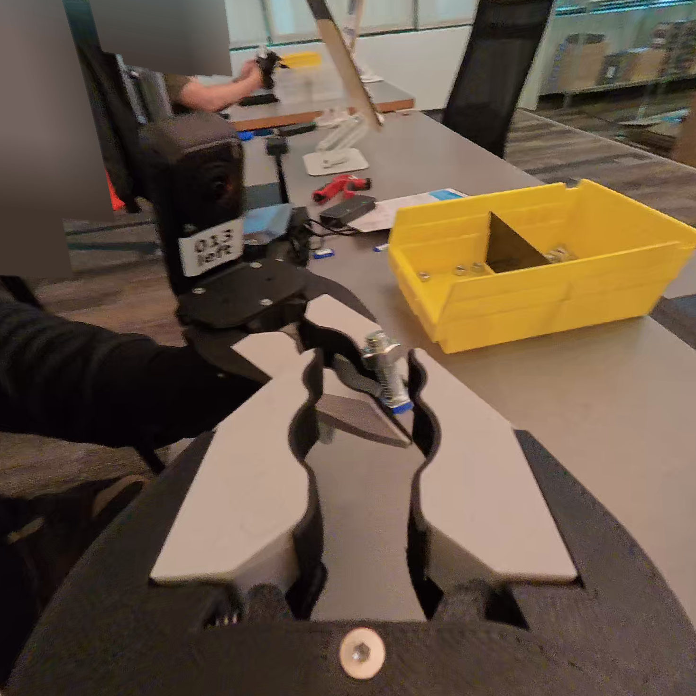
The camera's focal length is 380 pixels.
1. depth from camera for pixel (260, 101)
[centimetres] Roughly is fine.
191
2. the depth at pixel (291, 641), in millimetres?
47
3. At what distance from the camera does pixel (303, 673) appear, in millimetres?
43
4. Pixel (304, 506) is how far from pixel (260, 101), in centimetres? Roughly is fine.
219
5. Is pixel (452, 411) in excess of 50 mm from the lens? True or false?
True.
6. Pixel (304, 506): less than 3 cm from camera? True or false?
False.
